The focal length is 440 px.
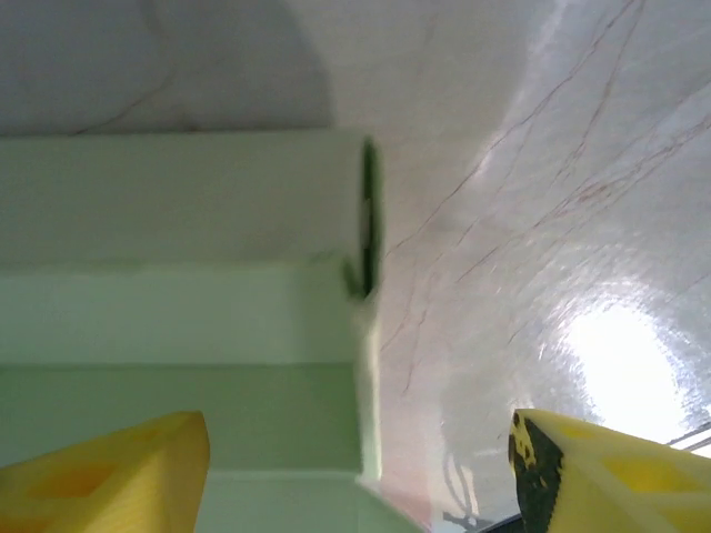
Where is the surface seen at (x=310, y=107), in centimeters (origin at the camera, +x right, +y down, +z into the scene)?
(-0.8, -3.2, 8.7)

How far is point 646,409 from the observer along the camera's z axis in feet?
0.66

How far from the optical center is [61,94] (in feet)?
0.28

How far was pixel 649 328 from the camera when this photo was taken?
148mm

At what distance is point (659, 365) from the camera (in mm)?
169

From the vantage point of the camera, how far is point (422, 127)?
90mm

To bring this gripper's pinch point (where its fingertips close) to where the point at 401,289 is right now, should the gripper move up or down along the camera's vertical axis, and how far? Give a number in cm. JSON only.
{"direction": "up", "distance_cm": 2.9}

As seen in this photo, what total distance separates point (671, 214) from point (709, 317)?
0.196 feet

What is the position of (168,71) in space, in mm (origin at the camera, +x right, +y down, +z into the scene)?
(-34, -37, 81)

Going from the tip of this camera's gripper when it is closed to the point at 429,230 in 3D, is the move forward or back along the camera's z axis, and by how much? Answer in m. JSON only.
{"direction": "forward", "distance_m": 0.020}

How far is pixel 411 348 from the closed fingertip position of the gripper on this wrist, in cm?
6.8

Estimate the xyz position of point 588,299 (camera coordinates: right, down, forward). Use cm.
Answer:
(7.4, 1.0, 13.6)

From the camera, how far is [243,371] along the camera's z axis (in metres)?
0.15

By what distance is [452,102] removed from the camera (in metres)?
0.09

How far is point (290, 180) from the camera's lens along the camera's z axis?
0.255ft

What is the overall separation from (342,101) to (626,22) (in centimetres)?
5.1

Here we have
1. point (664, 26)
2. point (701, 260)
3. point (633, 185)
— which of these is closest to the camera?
point (664, 26)

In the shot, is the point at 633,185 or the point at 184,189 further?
the point at 633,185

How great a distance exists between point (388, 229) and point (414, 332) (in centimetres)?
5.1

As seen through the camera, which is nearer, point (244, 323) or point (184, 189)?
point (184, 189)

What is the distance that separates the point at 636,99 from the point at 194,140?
0.09m

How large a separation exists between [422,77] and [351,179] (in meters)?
0.03

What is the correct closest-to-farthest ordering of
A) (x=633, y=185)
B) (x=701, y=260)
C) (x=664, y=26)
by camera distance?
1. (x=664, y=26)
2. (x=633, y=185)
3. (x=701, y=260)

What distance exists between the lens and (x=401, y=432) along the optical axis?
222 millimetres

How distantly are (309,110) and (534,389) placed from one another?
15.3cm

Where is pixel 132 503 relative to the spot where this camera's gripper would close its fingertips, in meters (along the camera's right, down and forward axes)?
(-0.034, 0.000, -0.028)
